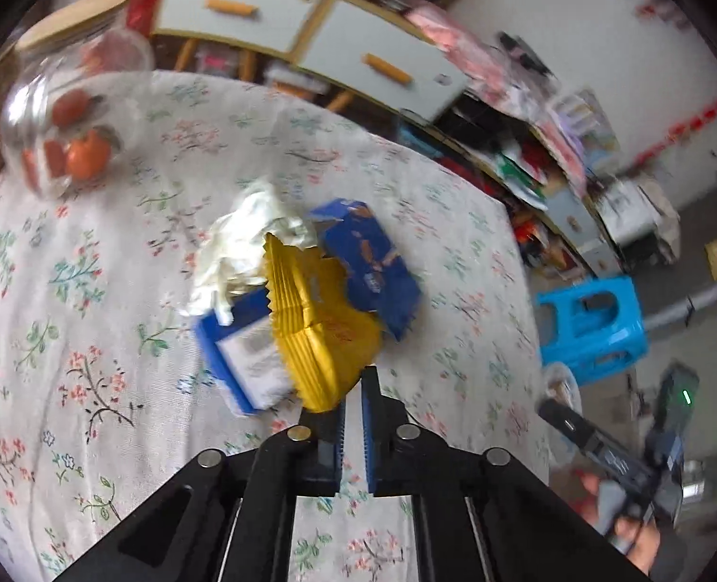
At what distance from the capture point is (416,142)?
76.6 cm

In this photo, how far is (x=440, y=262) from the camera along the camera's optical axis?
0.286m

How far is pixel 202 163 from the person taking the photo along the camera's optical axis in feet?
0.601

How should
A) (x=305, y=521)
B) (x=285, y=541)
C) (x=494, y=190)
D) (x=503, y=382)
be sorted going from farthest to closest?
(x=494, y=190) > (x=503, y=382) > (x=305, y=521) > (x=285, y=541)

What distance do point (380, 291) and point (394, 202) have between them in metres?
0.133

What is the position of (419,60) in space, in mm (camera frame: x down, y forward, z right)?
(-524, 494, 138)

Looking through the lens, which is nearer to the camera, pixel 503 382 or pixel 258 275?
pixel 258 275

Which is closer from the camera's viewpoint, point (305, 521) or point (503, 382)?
point (305, 521)

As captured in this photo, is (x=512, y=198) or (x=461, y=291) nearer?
(x=461, y=291)

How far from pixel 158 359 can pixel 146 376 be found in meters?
0.012

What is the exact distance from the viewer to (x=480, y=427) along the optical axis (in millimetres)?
239

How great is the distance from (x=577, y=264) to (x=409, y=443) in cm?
169.3

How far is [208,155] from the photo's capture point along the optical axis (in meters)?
0.188

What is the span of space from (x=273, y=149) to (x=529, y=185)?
0.925 m

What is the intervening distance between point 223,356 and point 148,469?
0.083 meters

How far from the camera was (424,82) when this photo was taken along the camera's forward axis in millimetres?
545

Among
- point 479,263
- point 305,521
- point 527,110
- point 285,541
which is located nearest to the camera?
point 285,541

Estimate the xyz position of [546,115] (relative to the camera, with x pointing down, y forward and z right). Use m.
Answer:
(-0.561, 0.649, 0.595)

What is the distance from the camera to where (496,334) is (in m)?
0.299

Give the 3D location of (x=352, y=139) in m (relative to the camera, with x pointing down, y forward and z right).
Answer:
(-0.163, 0.282, -0.006)

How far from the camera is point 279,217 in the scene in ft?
0.437

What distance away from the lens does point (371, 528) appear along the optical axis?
15.4cm

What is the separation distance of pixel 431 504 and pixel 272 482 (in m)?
0.037
